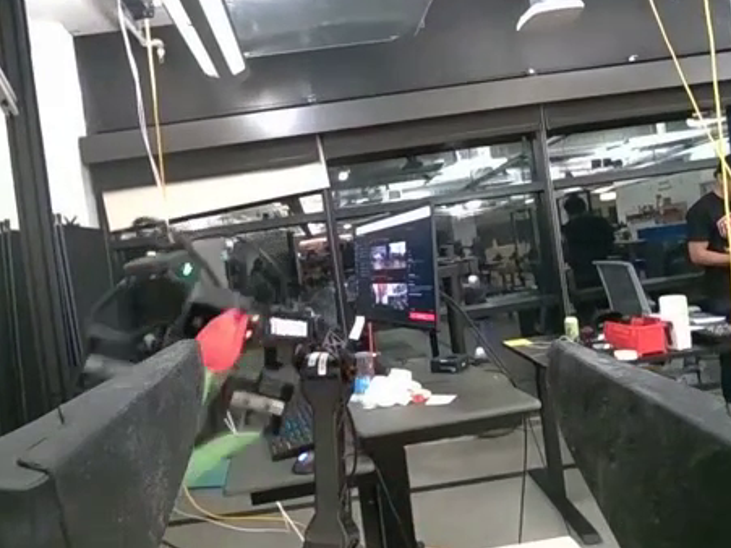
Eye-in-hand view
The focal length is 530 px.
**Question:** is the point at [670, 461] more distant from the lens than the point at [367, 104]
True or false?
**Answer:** False

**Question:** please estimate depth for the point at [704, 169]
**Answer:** 3.82 metres

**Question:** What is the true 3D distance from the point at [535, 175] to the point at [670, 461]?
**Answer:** 3.90 metres

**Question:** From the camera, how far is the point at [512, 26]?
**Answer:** 3.65 metres

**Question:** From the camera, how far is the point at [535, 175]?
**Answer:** 3.74 metres

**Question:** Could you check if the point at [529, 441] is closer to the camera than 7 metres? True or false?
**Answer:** True

